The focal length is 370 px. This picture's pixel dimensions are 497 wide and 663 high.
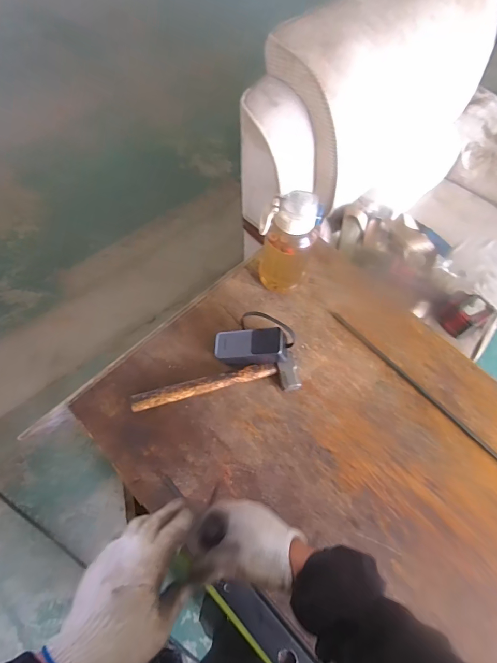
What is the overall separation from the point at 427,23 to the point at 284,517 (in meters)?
1.265

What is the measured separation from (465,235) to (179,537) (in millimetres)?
1472

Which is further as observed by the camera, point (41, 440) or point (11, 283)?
point (11, 283)

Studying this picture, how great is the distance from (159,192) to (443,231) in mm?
1608

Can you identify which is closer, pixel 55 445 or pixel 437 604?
pixel 437 604

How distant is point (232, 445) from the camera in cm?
68.0

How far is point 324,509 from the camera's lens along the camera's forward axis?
0.643 m

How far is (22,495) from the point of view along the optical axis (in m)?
1.340

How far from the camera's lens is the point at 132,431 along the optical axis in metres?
0.685

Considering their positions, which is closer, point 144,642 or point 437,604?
point 144,642

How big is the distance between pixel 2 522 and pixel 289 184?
4.857 feet

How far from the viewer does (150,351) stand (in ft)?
2.428

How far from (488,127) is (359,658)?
1.778 meters

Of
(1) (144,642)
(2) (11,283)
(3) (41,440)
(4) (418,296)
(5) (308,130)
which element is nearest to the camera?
(1) (144,642)

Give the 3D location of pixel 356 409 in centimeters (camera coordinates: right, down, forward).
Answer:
(20.8, 15.1, 71.6)

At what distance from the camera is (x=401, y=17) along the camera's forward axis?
96.7cm

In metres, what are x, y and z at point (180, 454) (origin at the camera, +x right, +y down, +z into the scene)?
(-0.122, 0.223, 0.674)

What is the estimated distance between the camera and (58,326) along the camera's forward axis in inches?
56.78

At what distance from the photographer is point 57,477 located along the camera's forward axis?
4.426 ft

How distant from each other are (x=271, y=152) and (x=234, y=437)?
28.10 inches

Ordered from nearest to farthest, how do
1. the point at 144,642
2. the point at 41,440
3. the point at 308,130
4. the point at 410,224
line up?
the point at 144,642 < the point at 308,130 < the point at 410,224 < the point at 41,440

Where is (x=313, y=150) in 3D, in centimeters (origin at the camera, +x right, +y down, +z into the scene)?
(18.0, -49.9, 102.9)

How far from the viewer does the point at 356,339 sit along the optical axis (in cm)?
77.5
